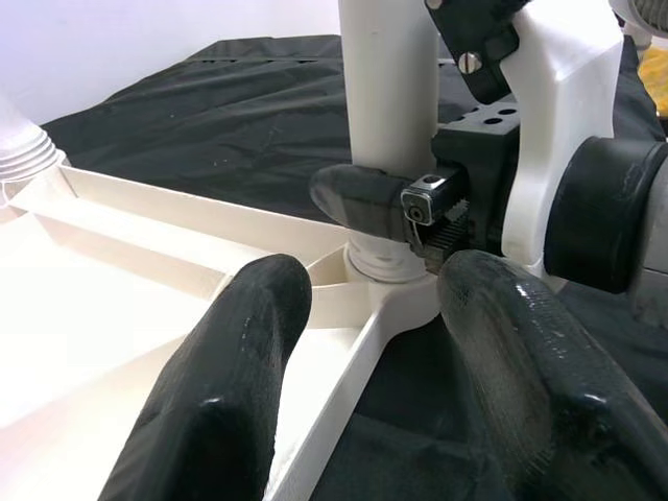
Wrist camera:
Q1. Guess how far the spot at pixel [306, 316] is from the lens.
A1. Depth: 0.103 metres.

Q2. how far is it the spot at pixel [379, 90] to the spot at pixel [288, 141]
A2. Approximately 0.276 metres.

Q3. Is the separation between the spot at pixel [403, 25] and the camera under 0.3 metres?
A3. yep

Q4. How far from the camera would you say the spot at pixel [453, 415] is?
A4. It's 0.191 metres away.

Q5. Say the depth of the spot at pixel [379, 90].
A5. 0.156 metres or so.

